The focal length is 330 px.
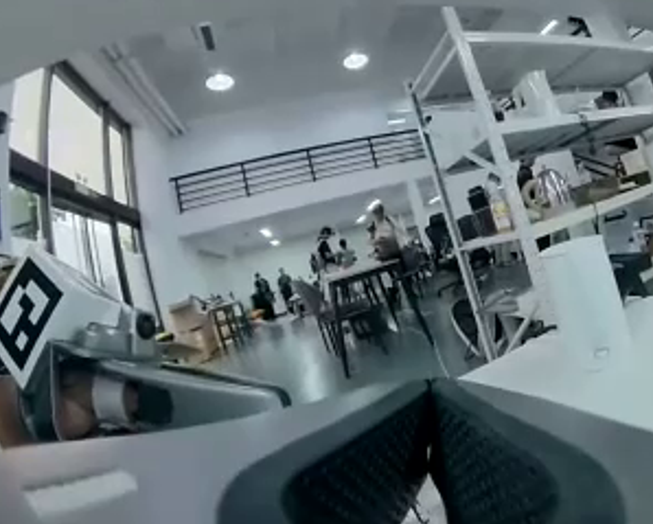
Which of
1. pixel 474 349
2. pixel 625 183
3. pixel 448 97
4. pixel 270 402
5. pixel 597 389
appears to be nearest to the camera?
pixel 270 402

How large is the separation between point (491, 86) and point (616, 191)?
0.941 meters

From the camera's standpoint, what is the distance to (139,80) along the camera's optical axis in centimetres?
492.9

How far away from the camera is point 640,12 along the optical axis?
1.778 metres

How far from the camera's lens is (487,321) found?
1.589 m

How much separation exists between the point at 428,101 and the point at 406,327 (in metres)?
2.410

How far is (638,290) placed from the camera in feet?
2.018

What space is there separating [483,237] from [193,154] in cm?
641.9

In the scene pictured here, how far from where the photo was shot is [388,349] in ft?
9.409

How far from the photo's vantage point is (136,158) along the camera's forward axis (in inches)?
238.44

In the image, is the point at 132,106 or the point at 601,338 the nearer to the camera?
the point at 601,338

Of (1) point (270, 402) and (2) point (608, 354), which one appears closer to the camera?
(1) point (270, 402)

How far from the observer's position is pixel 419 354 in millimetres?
2442

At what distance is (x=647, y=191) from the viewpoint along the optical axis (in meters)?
1.036

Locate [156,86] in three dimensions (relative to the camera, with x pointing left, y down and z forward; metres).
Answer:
(3.128, -2.888, 5.403)

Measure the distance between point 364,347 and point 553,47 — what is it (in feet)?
9.465

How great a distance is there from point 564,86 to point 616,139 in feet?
1.960

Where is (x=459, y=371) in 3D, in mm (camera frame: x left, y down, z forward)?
(-748, 672, 1836)

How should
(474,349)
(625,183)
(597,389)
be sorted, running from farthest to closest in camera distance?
(474,349) > (625,183) > (597,389)

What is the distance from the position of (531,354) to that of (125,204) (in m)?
6.299

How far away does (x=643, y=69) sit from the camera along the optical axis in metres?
1.382

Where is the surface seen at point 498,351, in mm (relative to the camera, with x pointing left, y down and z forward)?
(-890, 512, 1609)
